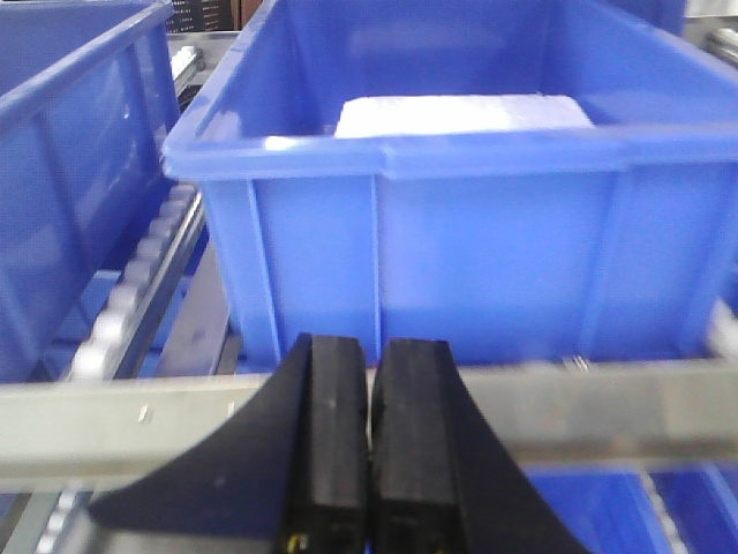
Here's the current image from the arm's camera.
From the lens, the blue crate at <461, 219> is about 33.8 cm away.
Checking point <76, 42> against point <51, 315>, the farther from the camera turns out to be point <76, 42>.
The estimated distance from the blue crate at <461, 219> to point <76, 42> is 52.1 cm.
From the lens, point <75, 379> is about 39.9 cm away.
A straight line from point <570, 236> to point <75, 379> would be 34.4 cm long.
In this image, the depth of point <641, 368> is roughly 38.4 cm.
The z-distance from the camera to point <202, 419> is 37.9 cm.
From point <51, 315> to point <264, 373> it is 16.2 cm.
